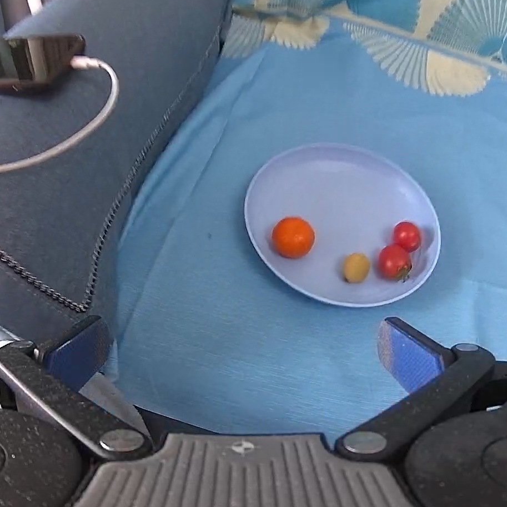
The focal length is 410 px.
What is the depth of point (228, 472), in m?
0.05
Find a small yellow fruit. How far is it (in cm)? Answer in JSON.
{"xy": [355, 266], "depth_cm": 35.3}
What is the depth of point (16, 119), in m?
0.27
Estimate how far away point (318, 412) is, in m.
0.29
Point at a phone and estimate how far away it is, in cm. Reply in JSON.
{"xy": [5, 63], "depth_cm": 28.5}
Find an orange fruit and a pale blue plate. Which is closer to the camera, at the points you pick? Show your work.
Orange fruit: at (292, 236), depth ≈ 36.2 cm
Pale blue plate: at (313, 177), depth ≈ 43.0 cm
Comparison: 36.2 < 43.0
Closer to the camera: orange fruit
